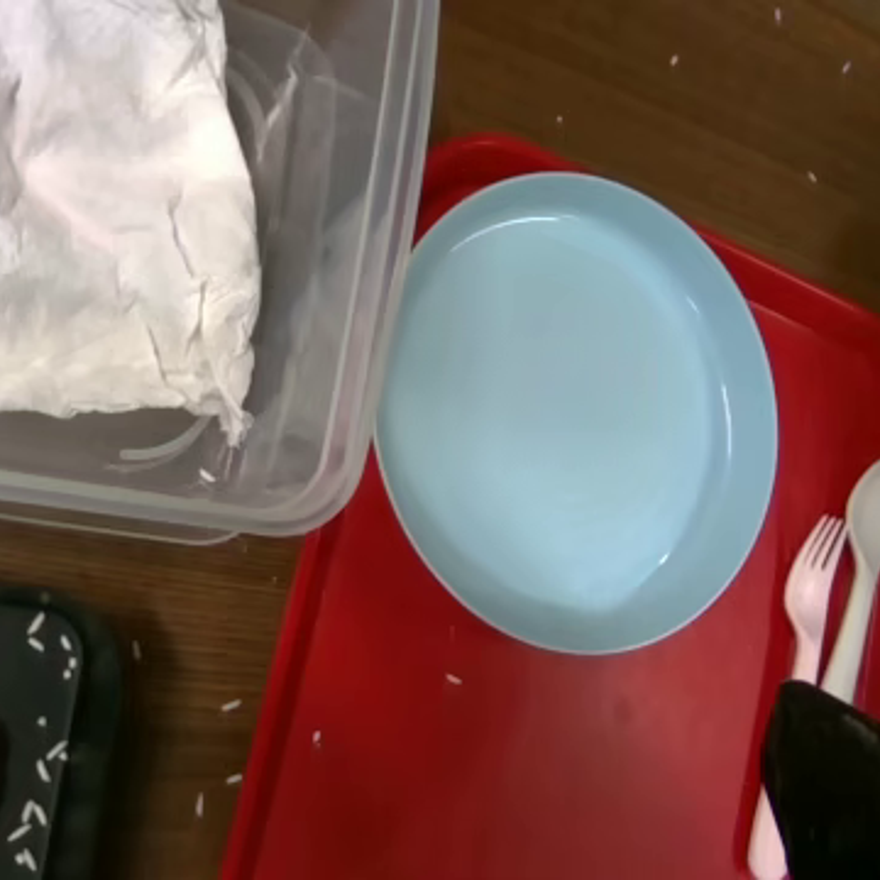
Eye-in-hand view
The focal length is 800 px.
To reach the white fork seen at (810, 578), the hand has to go right.
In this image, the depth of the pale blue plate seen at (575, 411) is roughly 32.1 centimetres.
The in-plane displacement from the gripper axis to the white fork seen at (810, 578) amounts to 19.0 centimetres right and 13.8 centimetres down.
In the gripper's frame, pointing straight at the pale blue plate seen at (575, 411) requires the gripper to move down.
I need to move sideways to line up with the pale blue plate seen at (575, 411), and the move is 7.7 centimetres right.
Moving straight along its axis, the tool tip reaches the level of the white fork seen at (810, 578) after 22.0 centimetres.
